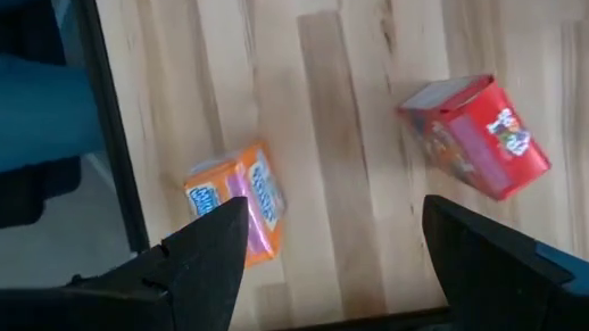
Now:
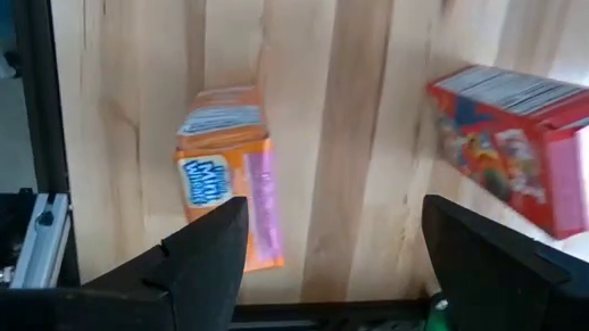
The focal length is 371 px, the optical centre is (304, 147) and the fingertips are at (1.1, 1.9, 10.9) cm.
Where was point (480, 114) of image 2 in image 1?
[421, 117]
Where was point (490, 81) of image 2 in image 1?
[431, 91]
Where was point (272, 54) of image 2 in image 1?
[267, 116]
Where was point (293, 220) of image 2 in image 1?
[318, 244]
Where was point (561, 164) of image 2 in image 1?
[466, 137]
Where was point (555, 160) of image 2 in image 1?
[461, 135]
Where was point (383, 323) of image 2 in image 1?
[421, 328]
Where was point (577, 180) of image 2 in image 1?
[486, 147]
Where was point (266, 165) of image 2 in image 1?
[240, 182]
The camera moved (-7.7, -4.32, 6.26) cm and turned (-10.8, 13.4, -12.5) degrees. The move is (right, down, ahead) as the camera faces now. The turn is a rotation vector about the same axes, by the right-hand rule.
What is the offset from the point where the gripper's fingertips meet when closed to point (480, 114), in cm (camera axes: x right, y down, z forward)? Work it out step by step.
Match in image 1: (421, 117)
Lens distortion: small
Without the rotation = (421, 117) rotated by (10.8, -13.4, 12.5) degrees = (344, 65)
Shift in x = 344 - 480 = -136 px
Pixels from centre = 344 - 304 = 40 px
Depth = (focal length × move right - pixels from centre × move ahead) / shift = (371 × (-7.7) - 40 × 6.26) / (-136) = (-2856.7 - 250.4) / (-136) = -3107.1 / (-136) = 22.8 cm
Right of the camera = (x - centre x) × depth / focal length = (480 - 304) × 22.8 / 371 = 10.8 cm
Down from the camera = (y - centre y) × depth / focal length = (114 - 147) × 22.8 / 371 = -2.0 cm
From the fingertips = (right, down, depth) - fingertips = (10.8, -2.0, 22.8) - (1.1, 1.9, 10.9) = (9.7, -3.9, 11.9) cm
Between the fingers? no
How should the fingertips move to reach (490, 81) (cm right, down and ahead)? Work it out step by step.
Match in image 1: (431, 91)
Lens distortion: small
Without the rotation = (431, 91) rotated by (10.8, -13.4, 12.5) degrees = (360, 42)
Shift in x = 360 - 490 = -130 px
Pixels from centre = 360 - 304 = 56 px
Depth = (focal length × move right - pixels from centre × move ahead) / shift = (371 × (-7.7) - 56 × 6.26) / (-130) = (-2856.7 - 350.56) / (-130) = -3207.26 / (-130) = 24.7 cm
Right of the camera ≈ 12.5 cm
Down from the camera ≈ -4.5 cm
From the fingertips = (right, down, depth) - fingertips = (12.5, -4.5, 24.7) - (1.1, 1.9, 10.9) = (11.4, -6.4, 13.8) cm
Between the fingers? no
